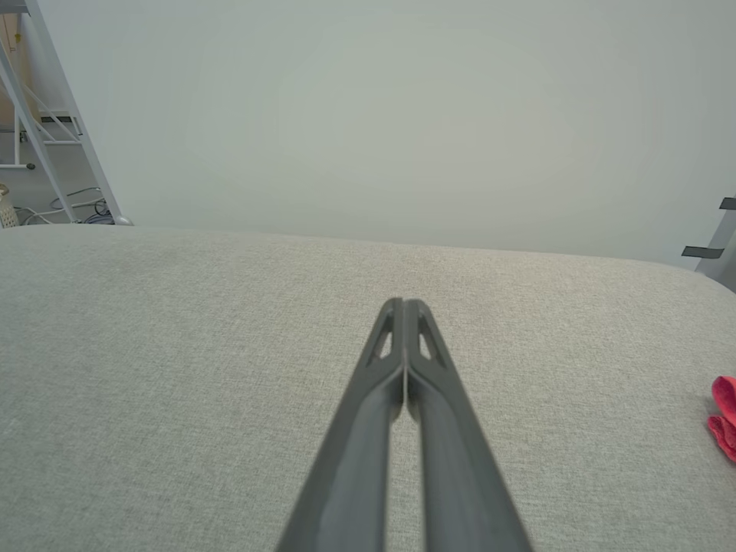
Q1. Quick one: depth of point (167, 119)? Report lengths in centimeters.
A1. Around 70.5 centimeters

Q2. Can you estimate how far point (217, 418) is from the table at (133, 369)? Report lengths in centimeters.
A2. Around 9.6 centimeters

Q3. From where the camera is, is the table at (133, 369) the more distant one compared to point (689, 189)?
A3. No

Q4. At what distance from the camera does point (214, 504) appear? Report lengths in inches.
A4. Around 9.1 inches

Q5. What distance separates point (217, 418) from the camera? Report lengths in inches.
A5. Around 10.8 inches

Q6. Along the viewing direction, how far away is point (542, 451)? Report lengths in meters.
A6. Around 0.245 meters

